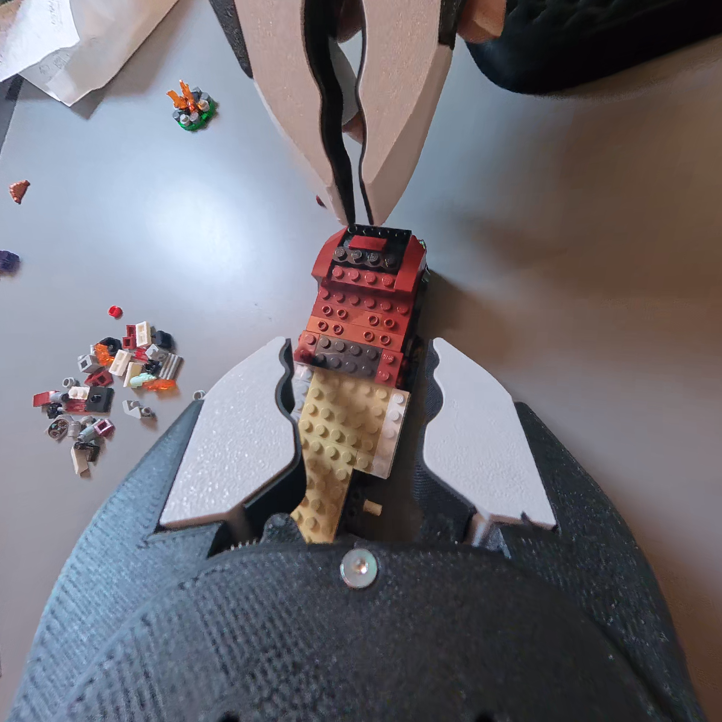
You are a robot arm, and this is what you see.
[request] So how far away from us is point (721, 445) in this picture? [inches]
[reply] The distance between the lens and point (721, 445) is 4.9 inches.
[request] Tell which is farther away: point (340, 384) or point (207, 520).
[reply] Of the pair point (340, 384) and point (207, 520), the one farther out is point (340, 384).
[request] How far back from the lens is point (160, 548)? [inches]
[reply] The distance from the camera to point (160, 548) is 2.2 inches.
